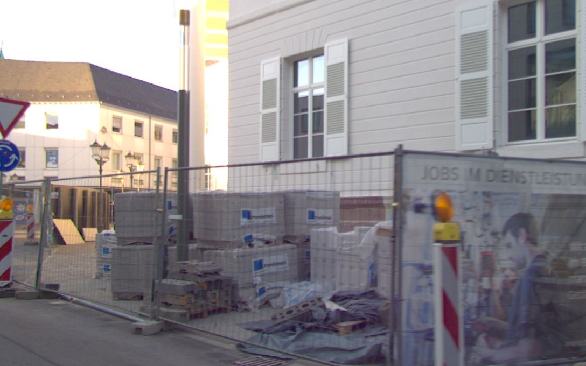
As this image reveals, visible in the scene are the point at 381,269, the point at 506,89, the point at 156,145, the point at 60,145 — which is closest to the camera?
the point at 381,269

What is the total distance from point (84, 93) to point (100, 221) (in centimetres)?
3084

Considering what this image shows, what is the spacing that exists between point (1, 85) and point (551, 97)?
58.5 meters

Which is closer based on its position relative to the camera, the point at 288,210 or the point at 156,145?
the point at 288,210

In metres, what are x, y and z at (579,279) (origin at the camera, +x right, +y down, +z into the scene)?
(2.54, 0.83, 4.72)

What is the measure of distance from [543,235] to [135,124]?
59290 mm

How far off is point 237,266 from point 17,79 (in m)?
58.2

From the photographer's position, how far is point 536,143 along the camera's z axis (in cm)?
970

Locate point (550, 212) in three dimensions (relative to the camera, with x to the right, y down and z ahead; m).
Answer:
(2.24, 0.25, 4.65)

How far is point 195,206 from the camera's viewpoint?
8.35m

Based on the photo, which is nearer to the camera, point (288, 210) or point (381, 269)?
point (381, 269)

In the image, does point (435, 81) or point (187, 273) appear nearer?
point (187, 273)

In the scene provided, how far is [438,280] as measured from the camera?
664 cm

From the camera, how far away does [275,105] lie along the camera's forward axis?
549 inches

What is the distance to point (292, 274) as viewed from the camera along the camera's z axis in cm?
856

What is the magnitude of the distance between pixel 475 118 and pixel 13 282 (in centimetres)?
891

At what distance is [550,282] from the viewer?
4.61 m

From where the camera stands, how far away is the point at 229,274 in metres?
7.71

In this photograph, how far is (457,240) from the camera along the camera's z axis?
4.36 m

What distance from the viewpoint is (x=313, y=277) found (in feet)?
29.7

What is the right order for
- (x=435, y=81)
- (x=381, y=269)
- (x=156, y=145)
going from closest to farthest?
(x=381, y=269) < (x=435, y=81) < (x=156, y=145)

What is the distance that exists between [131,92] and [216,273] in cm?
5937

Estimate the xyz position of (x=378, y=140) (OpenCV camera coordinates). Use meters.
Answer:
(1.89, -0.89, 11.80)
